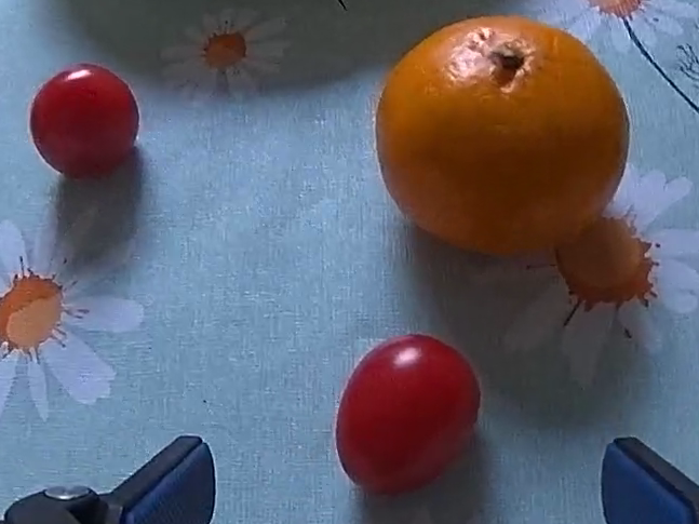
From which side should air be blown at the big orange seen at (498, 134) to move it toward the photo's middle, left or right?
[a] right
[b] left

[a]

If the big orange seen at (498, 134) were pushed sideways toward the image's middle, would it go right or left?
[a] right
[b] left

[b]

